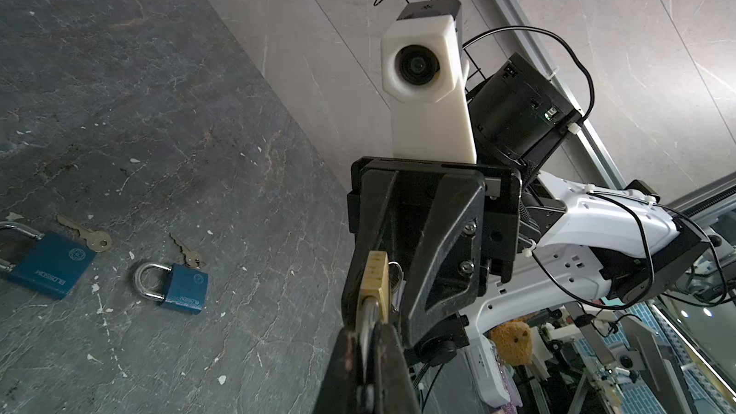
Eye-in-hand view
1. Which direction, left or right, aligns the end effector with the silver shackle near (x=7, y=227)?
left
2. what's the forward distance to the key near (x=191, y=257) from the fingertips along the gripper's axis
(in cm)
19.1 centimetres
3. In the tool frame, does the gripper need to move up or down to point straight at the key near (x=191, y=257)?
down
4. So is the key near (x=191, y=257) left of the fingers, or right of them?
left
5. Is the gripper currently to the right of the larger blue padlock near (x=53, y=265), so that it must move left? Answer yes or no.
yes
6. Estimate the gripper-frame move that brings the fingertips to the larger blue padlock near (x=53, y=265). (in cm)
22.3 centimetres to the left; 6.8 centimetres down; 11.1 centimetres forward
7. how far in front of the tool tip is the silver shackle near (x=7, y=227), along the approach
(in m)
0.123 metres
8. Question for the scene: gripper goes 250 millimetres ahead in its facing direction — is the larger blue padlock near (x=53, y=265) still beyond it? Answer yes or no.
no
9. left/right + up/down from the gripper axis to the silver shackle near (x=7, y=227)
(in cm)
25.6 centimetres to the left; 4.5 centimetres down
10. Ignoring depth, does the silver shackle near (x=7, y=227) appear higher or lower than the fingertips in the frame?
higher
